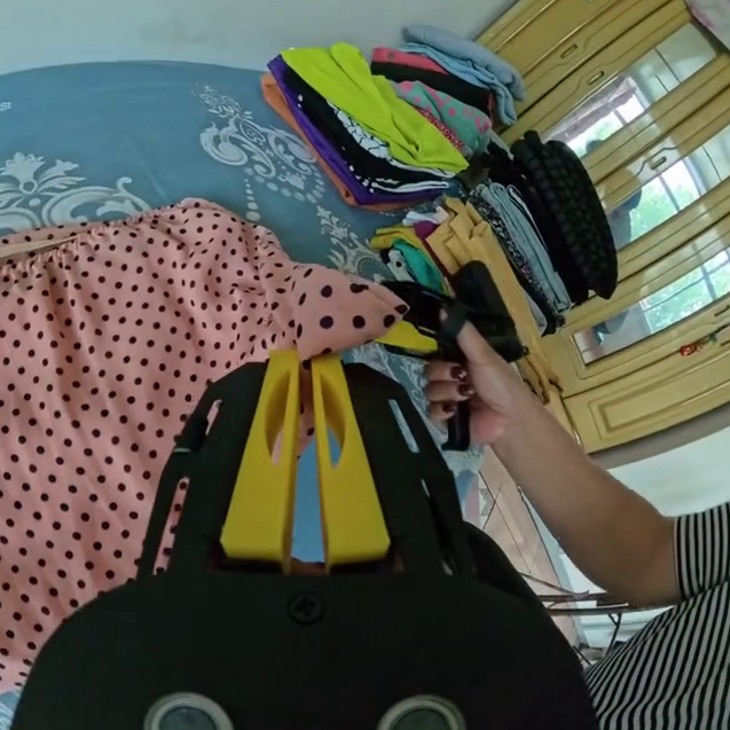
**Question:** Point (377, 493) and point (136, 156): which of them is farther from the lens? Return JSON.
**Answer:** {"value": "point (136, 156)"}

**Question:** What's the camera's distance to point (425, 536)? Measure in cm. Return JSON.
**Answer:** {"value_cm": 6.7}

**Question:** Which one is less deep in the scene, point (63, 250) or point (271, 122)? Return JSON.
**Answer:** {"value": "point (63, 250)"}

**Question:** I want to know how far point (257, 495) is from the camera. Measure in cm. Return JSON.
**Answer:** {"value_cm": 6.9}

